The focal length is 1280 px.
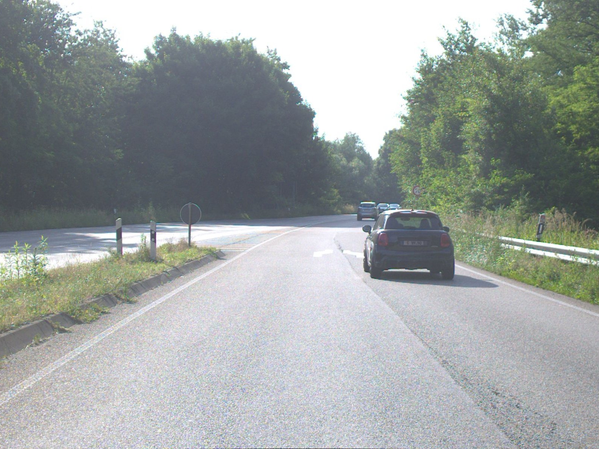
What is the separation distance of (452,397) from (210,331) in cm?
547

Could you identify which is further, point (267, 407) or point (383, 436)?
point (267, 407)

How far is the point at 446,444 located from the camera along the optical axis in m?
8.34

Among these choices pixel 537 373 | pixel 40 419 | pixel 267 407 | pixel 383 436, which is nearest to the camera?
pixel 383 436

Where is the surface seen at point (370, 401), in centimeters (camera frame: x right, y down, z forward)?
(56, 140, 1022)

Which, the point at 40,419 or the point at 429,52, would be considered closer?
the point at 40,419

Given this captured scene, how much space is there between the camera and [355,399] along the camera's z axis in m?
10.4

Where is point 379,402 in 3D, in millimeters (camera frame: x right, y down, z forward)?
(633, 1393, 10136)

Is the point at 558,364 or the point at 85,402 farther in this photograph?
the point at 558,364

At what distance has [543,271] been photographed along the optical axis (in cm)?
2610

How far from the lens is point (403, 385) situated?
1114cm

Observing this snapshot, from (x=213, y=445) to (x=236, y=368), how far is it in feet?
12.9

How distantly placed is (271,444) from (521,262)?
2129 centimetres

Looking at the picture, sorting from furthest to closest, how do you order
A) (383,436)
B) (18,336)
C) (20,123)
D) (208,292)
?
(20,123) → (208,292) → (18,336) → (383,436)

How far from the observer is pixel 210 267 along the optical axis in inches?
1185

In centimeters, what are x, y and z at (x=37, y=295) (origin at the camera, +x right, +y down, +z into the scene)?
(-350, 94, 1712)

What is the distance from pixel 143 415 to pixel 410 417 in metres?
1.97

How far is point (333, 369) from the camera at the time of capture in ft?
39.9

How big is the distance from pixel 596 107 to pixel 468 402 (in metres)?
58.4

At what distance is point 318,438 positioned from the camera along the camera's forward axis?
852 centimetres

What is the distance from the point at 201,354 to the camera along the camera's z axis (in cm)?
1315

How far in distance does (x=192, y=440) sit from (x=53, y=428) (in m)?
1.02

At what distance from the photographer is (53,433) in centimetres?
861
